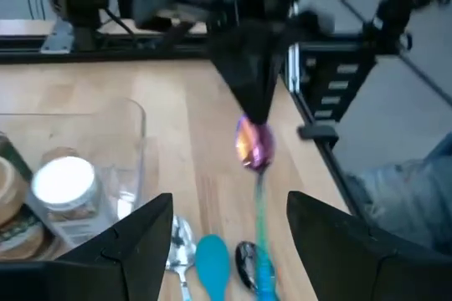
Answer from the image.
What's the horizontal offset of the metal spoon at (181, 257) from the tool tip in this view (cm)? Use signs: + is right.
-3.3
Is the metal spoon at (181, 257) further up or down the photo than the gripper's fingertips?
down
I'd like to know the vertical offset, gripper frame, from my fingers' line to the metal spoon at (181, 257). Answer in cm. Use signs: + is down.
+14.0
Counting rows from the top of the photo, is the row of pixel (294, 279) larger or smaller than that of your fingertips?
larger
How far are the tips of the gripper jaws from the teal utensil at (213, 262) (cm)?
19.1
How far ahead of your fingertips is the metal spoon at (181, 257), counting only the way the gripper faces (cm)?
12.7
